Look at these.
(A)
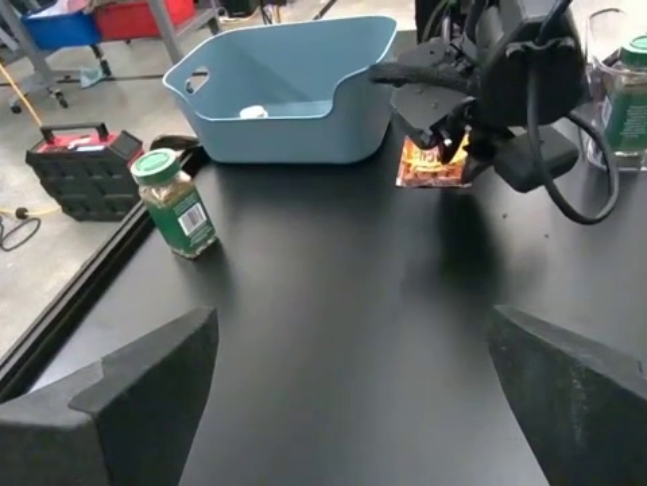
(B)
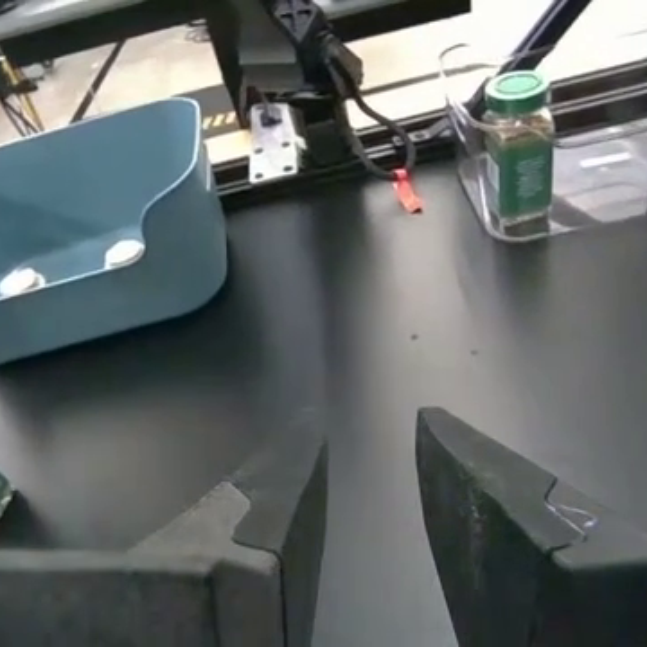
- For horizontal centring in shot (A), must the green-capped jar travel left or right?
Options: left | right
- right
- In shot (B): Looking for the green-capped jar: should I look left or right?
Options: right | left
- right
